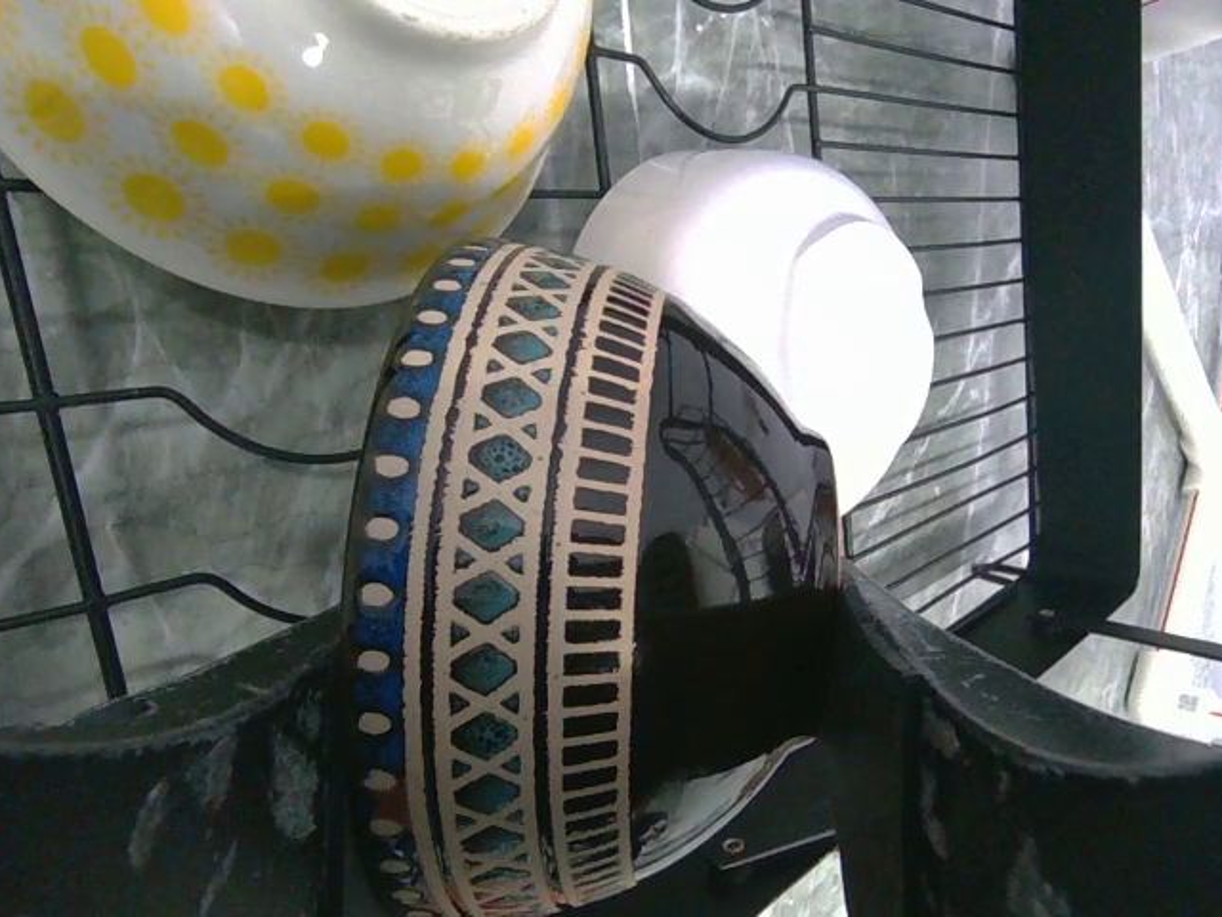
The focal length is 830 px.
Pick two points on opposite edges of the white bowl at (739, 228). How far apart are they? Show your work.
Real span ≈ 9.3 cm
Edges: (654, 159), (919, 415)
Span in the image = √((919 - 654)² + (415 - 159)²) = 368 px
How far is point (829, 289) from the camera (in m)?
0.189
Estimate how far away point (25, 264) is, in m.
0.153
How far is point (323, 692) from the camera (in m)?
0.087
